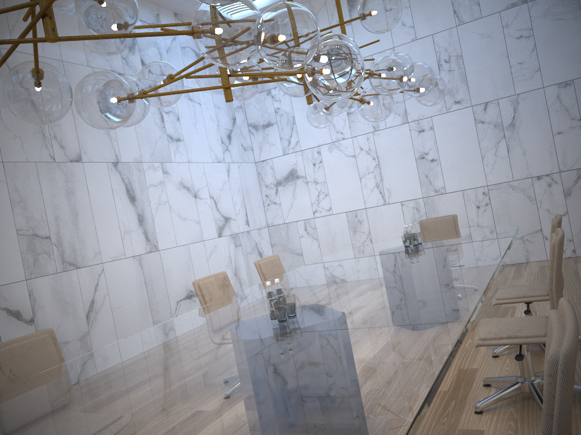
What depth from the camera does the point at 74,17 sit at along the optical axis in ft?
20.9

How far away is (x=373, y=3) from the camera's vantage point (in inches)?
124

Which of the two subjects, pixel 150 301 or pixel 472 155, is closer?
pixel 150 301

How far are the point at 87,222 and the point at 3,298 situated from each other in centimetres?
134

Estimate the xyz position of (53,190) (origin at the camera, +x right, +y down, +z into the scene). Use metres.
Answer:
(-2.68, -0.31, 5.68)

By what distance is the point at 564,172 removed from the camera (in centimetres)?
725

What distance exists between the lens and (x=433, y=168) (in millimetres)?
8094

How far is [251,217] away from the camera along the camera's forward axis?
362 inches

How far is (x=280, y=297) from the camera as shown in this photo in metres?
2.81

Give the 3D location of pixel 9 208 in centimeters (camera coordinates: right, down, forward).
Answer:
(-290, -9, 519)

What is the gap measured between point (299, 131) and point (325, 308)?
6636mm

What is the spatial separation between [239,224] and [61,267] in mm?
3620

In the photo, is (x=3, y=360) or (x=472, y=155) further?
(x=472, y=155)

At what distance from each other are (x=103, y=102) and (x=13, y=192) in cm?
356

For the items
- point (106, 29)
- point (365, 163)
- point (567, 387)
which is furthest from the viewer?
point (365, 163)

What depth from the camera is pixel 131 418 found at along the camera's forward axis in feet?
5.38

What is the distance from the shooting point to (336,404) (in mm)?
1431

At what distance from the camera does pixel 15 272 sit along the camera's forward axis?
5.14 metres

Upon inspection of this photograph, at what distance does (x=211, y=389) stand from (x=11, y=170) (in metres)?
4.53

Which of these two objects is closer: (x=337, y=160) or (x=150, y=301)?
(x=150, y=301)

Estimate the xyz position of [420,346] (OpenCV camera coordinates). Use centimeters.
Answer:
(47, 46, 180)

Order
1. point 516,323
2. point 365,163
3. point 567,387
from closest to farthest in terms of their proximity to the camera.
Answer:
point 567,387, point 516,323, point 365,163

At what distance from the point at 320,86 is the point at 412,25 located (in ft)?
21.4
